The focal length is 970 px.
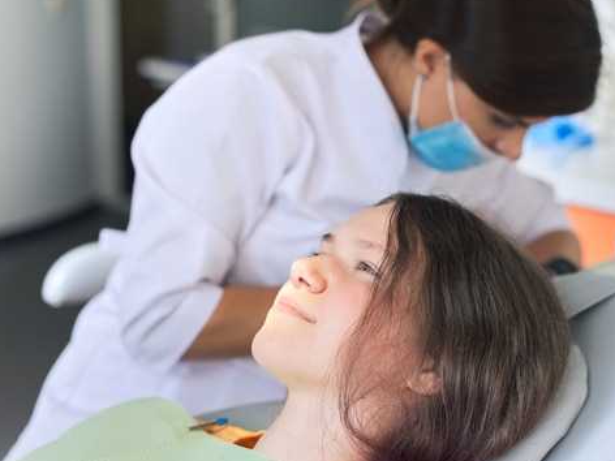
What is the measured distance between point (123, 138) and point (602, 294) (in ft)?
11.8

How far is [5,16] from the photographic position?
3.92m

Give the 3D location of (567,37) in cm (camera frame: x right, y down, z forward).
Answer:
(34, -25, 125)

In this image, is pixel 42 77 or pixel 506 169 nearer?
pixel 506 169

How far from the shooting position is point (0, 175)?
407 centimetres

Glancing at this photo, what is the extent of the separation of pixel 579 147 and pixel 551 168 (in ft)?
0.72

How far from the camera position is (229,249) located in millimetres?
1341

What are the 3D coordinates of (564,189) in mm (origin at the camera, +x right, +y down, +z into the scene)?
(558, -89, 2102)

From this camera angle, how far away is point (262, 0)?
13.3 ft

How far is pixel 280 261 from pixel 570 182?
0.92m

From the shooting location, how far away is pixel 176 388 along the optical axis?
140 cm

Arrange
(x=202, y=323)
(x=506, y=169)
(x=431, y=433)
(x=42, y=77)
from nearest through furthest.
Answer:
(x=431, y=433), (x=202, y=323), (x=506, y=169), (x=42, y=77)

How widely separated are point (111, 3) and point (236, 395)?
324 cm

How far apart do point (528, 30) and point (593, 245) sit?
99 centimetres

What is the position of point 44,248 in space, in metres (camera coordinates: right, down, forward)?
(-1.10, 0.07, 4.09)

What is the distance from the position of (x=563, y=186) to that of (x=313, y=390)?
1228 mm

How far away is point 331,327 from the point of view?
1.01 meters

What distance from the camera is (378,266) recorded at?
103 centimetres

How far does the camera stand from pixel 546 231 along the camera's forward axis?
5.43 ft

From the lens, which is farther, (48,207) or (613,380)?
(48,207)

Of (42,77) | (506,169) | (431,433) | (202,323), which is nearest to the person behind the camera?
(431,433)

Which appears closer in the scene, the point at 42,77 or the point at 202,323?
the point at 202,323

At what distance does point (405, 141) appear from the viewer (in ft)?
4.79
